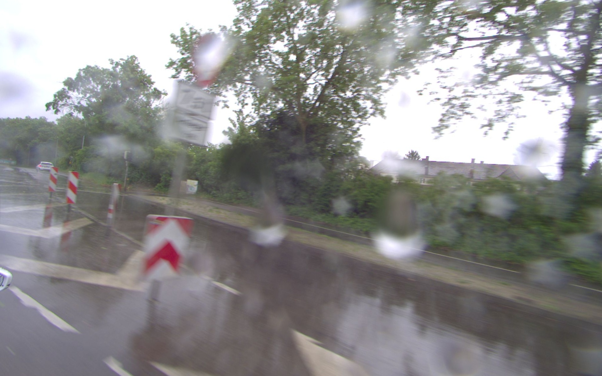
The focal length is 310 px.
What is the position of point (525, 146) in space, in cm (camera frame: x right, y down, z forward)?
(817, -175, 1132)

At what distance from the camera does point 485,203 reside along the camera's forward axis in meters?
11.2

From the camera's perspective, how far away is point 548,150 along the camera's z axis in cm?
1213

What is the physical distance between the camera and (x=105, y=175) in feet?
108

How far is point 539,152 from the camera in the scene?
40.0ft

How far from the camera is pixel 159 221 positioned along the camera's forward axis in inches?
141

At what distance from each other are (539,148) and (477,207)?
12.0 feet

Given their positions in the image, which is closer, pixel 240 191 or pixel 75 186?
pixel 75 186

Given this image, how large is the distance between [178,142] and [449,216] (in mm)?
11239

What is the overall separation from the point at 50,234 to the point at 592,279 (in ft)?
63.1

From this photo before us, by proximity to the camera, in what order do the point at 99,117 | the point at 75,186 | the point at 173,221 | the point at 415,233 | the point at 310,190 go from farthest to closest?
1. the point at 99,117
2. the point at 310,190
3. the point at 415,233
4. the point at 75,186
5. the point at 173,221

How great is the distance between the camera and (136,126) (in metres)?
3.43

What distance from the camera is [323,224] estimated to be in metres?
16.3

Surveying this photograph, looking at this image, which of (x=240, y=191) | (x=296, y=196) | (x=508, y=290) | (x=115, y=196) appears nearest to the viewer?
(x=508, y=290)

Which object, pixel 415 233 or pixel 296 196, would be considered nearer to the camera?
pixel 415 233

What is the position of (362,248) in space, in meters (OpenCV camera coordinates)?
(1.91, 1.61, 9.84)

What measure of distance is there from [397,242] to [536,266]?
4805 mm

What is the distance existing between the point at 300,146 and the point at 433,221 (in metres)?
9.30

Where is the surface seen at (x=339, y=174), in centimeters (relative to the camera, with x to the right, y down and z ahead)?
(217, -123, 1808)

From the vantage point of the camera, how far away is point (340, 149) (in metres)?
19.7

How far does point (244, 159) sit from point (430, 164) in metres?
41.1

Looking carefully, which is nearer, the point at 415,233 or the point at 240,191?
the point at 415,233

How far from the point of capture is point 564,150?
997cm
